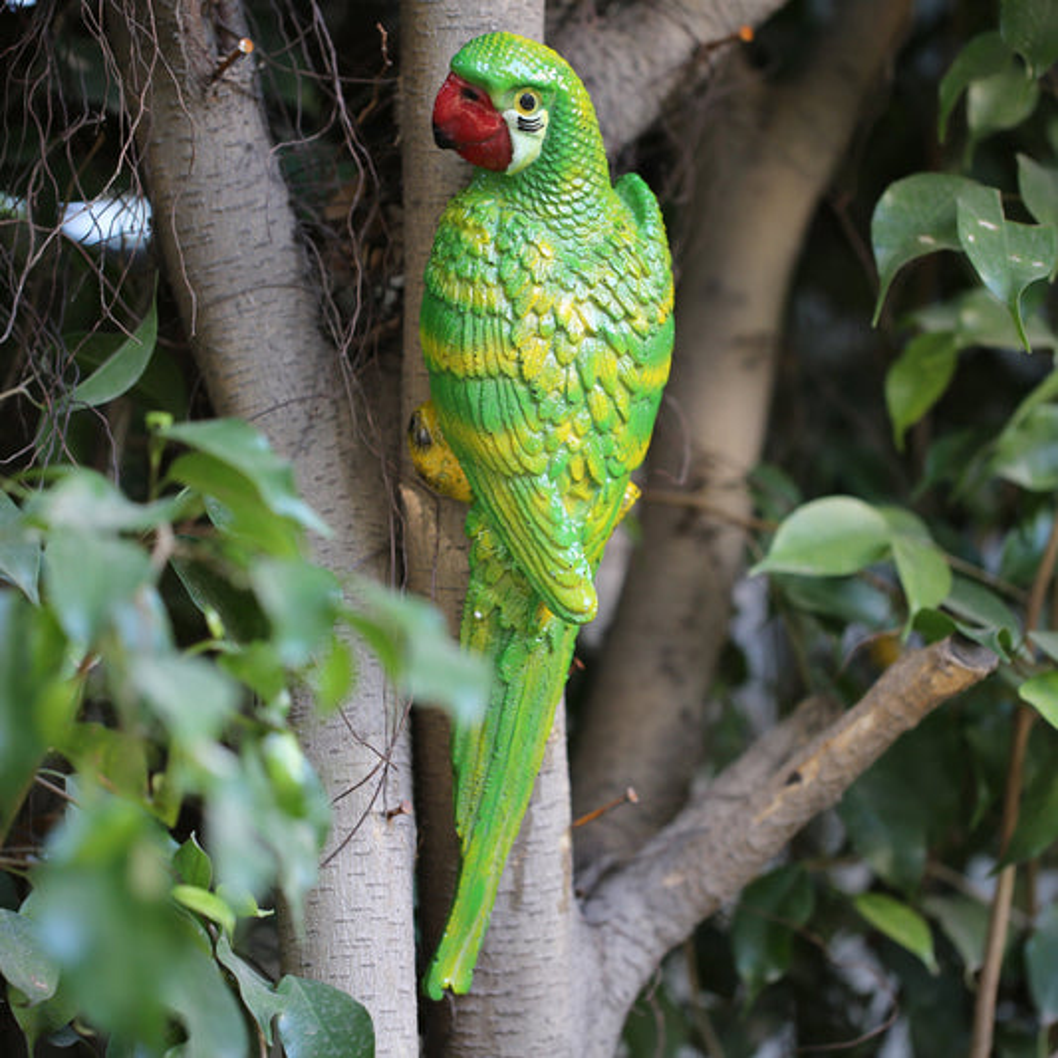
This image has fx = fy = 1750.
The segment joining the sunlit leaf at [1003, 249] and the wall-mounted parrot figure at [529, 415] has a length of 185 millimeters.
In the real world, the longest dimension of the wall-mounted parrot figure is about 281 millimeters.
Comparing the wall-mounted parrot figure and the tree branch at [755, 818], the smaller distance from the camera belongs to the wall-mounted parrot figure.
To grasp the tree branch at [755, 818], the gripper must open about 35 millimeters.
The span of the sunlit leaf at [1003, 249] from edge to edge is 29 millimeters.
Relative to the camera, the sunlit leaf at [1003, 249] sits at a depth of 589 millimeters.
